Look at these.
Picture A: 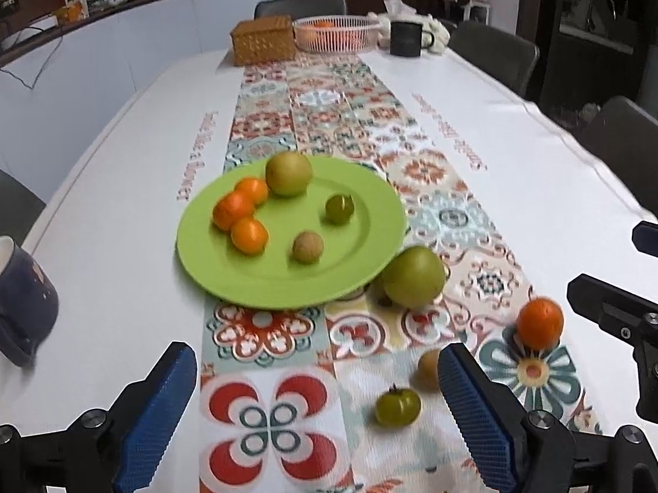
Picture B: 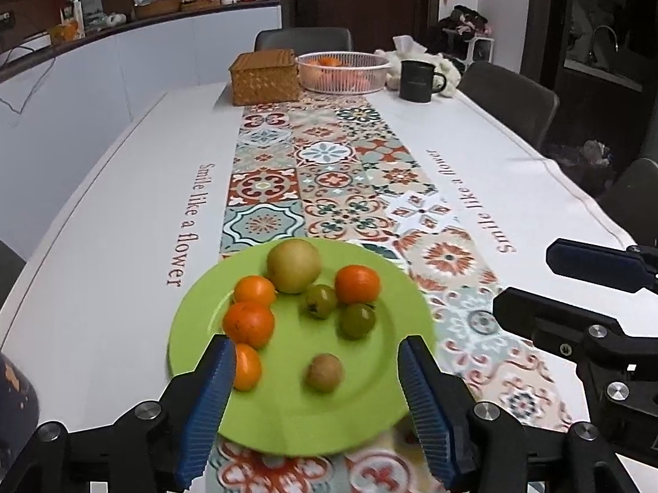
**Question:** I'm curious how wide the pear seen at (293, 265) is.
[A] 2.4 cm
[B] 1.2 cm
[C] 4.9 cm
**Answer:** C

